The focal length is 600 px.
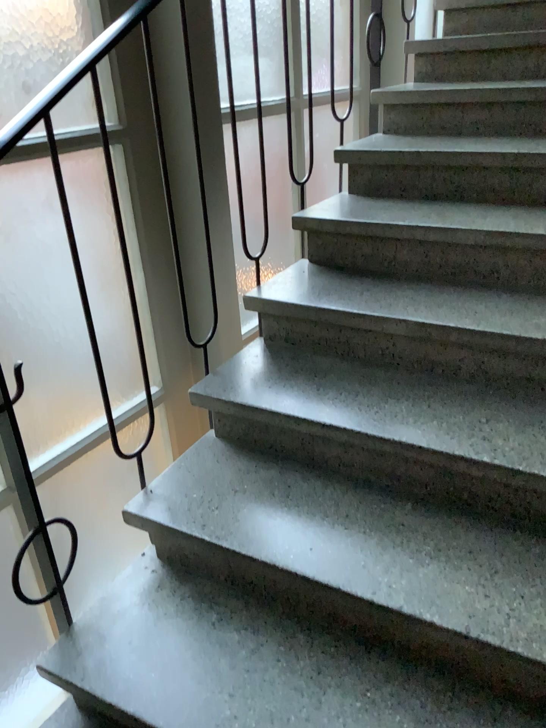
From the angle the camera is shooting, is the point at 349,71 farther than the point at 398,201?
Yes

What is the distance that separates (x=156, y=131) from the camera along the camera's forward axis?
5.99 feet

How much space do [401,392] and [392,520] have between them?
1.12ft

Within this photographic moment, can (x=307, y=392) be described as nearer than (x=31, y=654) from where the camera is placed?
Yes

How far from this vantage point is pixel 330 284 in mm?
1832

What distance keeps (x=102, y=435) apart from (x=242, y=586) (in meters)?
0.75

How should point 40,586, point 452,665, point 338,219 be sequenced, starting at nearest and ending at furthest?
point 452,665 < point 40,586 < point 338,219

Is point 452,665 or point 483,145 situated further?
point 483,145

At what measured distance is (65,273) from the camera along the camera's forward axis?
66.5 inches

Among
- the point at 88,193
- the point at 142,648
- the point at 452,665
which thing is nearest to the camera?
the point at 452,665

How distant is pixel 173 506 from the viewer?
1415 millimetres

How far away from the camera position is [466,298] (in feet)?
5.47

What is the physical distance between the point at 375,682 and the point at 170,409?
134 cm

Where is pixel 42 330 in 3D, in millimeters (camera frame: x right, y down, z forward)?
(-632, -72, 1662)

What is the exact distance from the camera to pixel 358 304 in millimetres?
1660

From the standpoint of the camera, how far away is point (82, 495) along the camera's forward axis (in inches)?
77.2

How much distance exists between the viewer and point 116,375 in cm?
197

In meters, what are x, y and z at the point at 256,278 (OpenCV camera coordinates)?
(-0.05, -0.25, 1.97)

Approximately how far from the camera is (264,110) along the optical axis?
2.15 meters

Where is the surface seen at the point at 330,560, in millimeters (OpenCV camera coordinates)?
(119, 420, 1240)

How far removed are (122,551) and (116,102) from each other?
1457mm

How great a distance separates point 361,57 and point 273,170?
54 cm

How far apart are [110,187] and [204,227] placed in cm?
35
